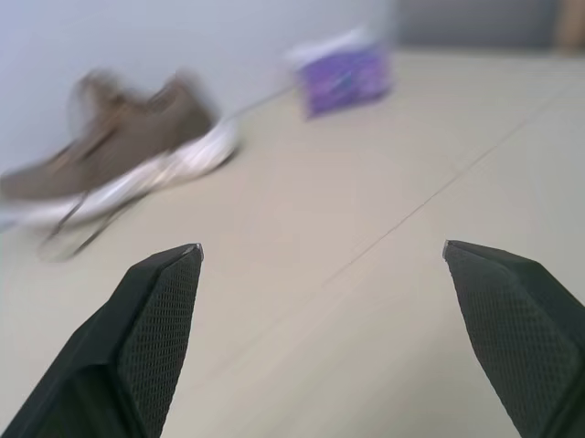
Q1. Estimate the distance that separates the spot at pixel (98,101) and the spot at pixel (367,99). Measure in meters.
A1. 0.35 m

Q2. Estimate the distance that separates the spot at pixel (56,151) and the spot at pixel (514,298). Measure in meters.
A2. 0.53 m

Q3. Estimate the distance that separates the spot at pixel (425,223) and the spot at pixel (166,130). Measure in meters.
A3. 0.31 m

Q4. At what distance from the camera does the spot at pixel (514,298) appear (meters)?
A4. 0.07 m

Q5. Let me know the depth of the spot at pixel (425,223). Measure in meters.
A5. 0.29 m

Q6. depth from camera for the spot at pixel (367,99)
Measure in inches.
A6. 21 in

